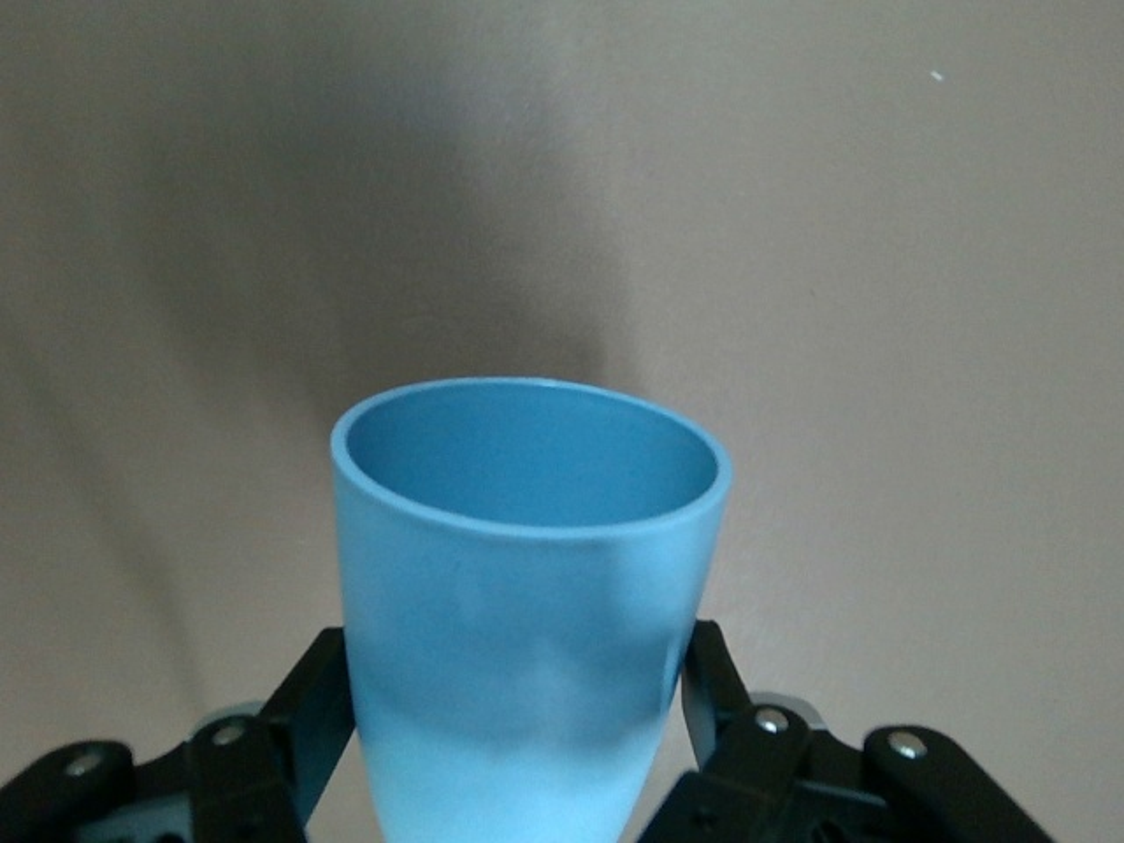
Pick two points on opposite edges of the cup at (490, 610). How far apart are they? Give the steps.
Physical size ≈ 6.9 cm
Endpoints: (345, 610), (696, 610)
Size in pixels = 696 - 345 = 351 px
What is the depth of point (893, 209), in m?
0.213
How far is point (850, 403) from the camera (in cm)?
22.3
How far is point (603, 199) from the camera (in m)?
0.211
